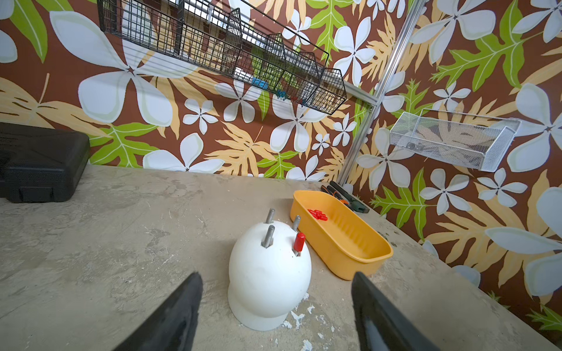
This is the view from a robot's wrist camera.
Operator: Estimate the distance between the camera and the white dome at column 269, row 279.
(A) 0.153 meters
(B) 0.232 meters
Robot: B
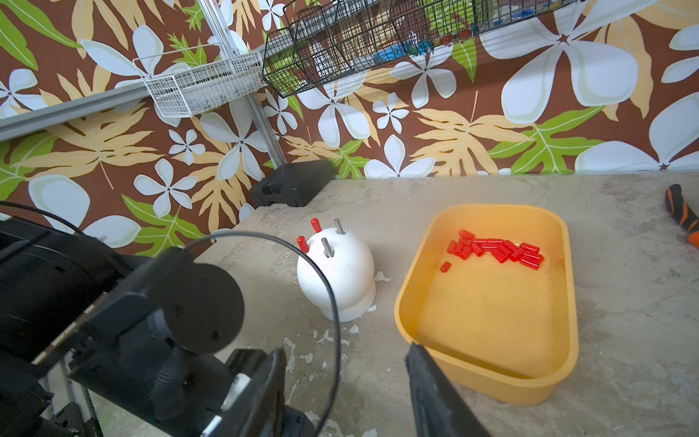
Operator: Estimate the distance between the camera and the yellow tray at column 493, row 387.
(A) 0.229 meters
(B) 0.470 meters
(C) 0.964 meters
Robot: A
